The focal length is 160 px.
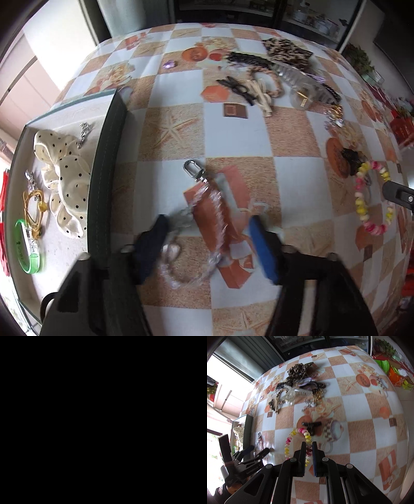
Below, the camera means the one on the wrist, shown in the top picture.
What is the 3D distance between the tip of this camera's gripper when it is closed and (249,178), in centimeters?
4.9

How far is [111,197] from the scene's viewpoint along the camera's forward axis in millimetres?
127

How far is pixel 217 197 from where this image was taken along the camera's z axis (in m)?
0.13

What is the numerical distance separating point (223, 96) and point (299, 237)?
165 mm

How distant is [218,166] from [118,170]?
94 millimetres

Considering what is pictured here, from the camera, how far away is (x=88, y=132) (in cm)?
14.3

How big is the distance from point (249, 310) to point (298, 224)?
9.0cm

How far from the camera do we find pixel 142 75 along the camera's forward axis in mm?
179

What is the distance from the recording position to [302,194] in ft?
0.43

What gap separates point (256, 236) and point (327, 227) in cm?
9.0

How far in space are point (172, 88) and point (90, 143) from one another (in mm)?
115

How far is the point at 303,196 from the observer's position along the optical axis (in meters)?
0.13

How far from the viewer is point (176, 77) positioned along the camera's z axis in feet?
0.57

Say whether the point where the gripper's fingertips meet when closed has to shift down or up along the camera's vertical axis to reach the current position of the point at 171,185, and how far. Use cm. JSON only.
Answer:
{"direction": "up", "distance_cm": 2.7}

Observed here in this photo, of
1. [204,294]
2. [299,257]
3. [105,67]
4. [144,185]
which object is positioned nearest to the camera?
[299,257]

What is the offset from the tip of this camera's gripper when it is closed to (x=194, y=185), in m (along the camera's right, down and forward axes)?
(-0.012, -0.027, 0.002)

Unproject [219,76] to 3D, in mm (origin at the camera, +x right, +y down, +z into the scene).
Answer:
(14, -129, 176)

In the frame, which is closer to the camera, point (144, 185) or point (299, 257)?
point (299, 257)

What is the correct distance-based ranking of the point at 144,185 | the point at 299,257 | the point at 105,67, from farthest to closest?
the point at 105,67, the point at 144,185, the point at 299,257

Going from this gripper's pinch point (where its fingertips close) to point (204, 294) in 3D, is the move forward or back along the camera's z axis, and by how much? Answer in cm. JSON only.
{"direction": "back", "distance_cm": 2.6}

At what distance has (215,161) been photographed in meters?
0.14

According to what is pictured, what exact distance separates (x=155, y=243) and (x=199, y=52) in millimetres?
261

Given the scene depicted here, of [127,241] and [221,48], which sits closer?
[127,241]

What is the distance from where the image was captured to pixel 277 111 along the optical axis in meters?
0.16

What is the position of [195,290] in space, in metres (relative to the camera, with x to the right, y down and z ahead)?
(-0.011, 0.093, 0.106)

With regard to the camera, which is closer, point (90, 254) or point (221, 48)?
point (90, 254)

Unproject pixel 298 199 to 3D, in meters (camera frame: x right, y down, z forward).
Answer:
(0.083, 0.021, 0.130)
